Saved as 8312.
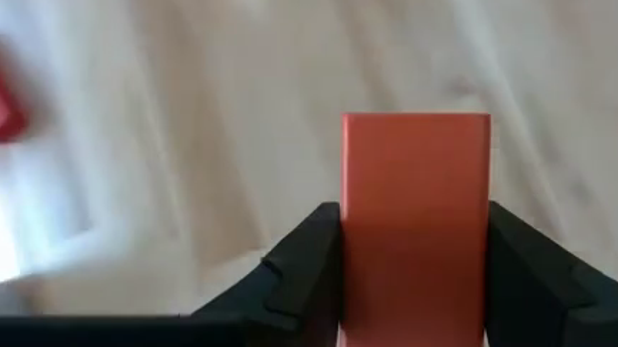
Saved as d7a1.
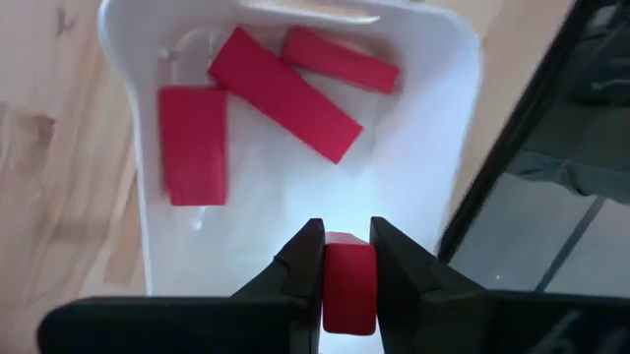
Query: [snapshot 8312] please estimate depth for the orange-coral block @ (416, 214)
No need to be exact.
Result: About 3 in
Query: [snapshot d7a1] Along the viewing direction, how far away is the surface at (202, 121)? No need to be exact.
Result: About 6 in
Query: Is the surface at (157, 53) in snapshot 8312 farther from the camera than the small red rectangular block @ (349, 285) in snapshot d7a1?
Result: Yes
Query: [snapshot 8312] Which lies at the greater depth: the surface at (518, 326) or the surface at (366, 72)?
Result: The surface at (366, 72)
